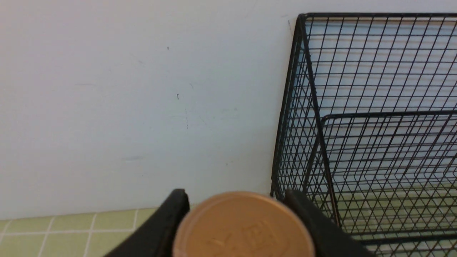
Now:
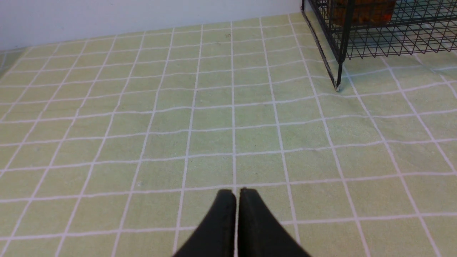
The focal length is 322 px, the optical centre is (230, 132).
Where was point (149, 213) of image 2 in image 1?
out of view
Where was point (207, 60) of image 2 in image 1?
out of view
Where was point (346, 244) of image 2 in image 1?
out of view
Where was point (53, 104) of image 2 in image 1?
out of view
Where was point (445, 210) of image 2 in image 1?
out of view
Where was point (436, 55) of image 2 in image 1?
out of view
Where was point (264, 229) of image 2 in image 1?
on the gripper
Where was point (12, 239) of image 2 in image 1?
out of view
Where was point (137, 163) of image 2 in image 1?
out of view
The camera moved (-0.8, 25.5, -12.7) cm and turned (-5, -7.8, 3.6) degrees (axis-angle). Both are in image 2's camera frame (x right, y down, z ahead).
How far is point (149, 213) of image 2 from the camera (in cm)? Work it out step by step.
Same point in image 1: out of view, so can't triangulate
Depth by eye ≈ 27.7 cm
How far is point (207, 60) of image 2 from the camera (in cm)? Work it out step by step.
Same point in image 1: out of view, so can't triangulate
Depth by eye ≈ 45.9 cm
